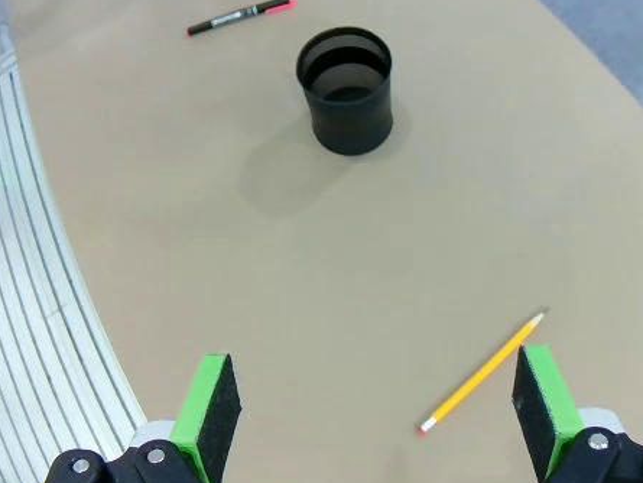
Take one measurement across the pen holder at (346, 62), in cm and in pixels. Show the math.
Actual span ~ 12.1 cm
Edge pixels: (343, 28), (345, 153)
Span in pixels = sqrt((345 - 343)**2 + (153 - 28)**2) = 125 px
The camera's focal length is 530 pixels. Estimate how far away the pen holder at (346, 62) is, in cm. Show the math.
Depth = focal length * actual span / span in pixels = 530 * 12.1 / 125 = 51.3 cm
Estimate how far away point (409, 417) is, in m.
0.430
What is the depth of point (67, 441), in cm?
55.4
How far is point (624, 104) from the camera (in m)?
0.522
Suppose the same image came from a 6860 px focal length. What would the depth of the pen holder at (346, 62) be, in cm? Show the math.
Depth = focal length * actual span / span in pixels = 6860 * 12.1 / 125 = 664.0 cm
